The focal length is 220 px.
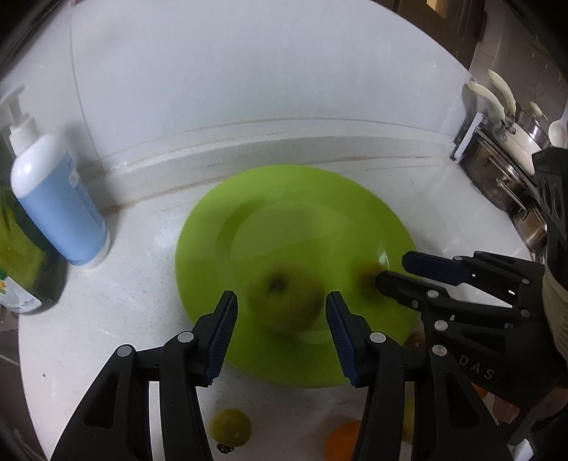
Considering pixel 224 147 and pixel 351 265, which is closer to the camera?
pixel 351 265

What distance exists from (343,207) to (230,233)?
0.123 metres

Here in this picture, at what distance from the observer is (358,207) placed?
22.6 cm

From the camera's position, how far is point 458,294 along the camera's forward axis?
0.622 feet

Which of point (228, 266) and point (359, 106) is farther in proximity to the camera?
point (359, 106)

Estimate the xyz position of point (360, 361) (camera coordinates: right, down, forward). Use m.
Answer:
(0.029, 0.043, 0.066)

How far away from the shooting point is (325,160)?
0.960 feet

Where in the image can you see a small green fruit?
(231, 426)

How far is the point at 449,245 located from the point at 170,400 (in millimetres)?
325

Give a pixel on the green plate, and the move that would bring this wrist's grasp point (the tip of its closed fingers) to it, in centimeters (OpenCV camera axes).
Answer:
[295,212], offset (1.4, -6.3, 9.0)

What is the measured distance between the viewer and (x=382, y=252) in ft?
0.653

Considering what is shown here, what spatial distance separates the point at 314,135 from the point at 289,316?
21.8 centimetres

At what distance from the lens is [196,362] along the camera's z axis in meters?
0.065

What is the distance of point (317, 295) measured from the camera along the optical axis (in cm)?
17.1

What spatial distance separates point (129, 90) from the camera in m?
0.129

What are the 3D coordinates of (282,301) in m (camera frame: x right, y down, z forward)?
(0.001, 0.047, 0.164)

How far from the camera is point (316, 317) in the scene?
15.9 centimetres

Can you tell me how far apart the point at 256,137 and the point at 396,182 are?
0.219 meters

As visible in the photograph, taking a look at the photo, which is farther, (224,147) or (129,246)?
(224,147)

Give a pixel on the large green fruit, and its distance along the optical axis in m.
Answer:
(284, 305), 0.163 m
